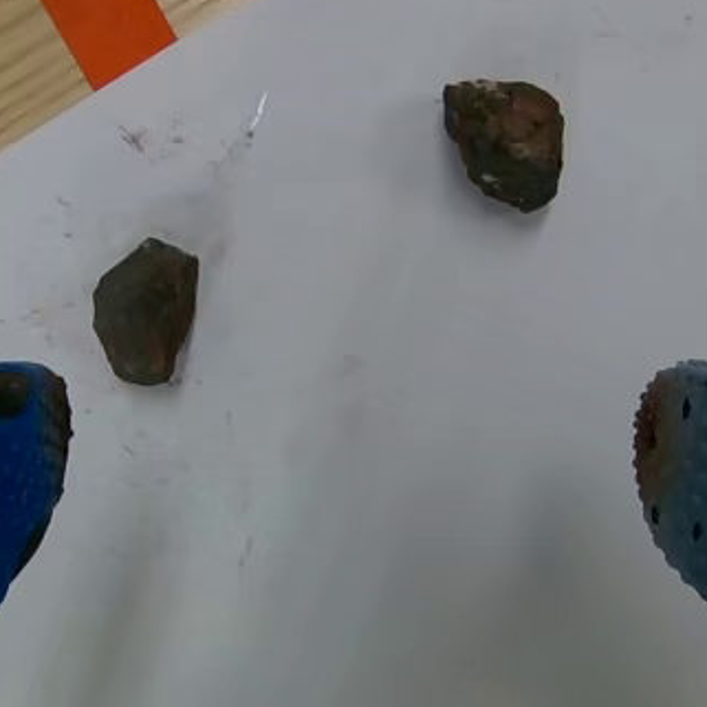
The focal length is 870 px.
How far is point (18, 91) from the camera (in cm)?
17.5
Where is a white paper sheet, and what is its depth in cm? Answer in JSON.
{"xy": [349, 644], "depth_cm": 19.6}
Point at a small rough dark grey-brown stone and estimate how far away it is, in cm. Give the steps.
Pixel: (144, 300)
Endpoints: (117, 375), (167, 245)
Size in the image = √((167 - 117)² + (375 - 245)²) = 139 px
True size ≈ 2.8 cm
Depth = focal length × true size / size in the image = 870 × 2.8 / 139 = 17.5 cm
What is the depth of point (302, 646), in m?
0.20
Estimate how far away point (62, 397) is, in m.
0.11
